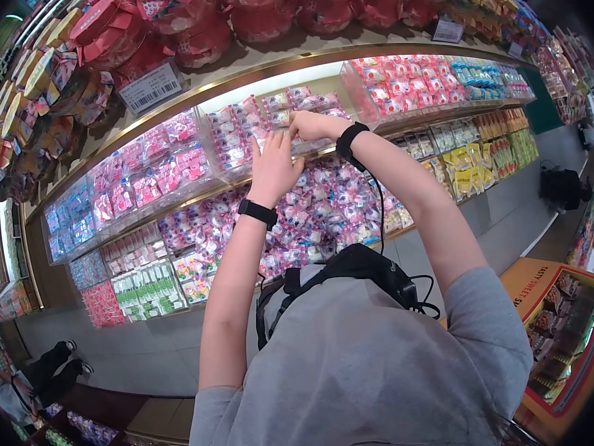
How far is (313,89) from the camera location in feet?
1.618

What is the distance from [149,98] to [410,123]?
1.895ft

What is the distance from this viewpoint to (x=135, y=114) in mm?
256

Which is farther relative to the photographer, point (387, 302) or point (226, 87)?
point (387, 302)

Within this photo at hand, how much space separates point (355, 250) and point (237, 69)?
40.3 cm

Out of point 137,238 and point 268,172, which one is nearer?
point 268,172

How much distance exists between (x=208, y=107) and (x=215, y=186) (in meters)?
0.188

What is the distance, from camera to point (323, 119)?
0.361 m

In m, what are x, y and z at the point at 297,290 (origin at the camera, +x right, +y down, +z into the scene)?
(0.001, 0.121, 0.395)

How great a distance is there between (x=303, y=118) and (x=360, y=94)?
0.575 feet

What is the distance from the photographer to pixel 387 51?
28.8 cm

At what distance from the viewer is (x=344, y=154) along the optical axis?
1.173 feet

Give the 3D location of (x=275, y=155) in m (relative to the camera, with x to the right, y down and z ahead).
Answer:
(-0.035, -0.109, 0.357)

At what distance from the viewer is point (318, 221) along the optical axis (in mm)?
585

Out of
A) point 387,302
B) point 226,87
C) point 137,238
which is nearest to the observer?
point 226,87

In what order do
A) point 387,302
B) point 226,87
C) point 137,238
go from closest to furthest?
point 226,87 → point 387,302 → point 137,238

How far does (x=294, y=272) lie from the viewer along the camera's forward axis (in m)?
0.467

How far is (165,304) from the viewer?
621 mm

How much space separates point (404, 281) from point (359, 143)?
0.291 metres

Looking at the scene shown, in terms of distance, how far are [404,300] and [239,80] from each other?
47.3 cm

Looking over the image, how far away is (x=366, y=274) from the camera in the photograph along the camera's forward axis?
1.304ft

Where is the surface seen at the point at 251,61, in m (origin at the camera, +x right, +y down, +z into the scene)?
(-0.065, -0.238, 0.270)
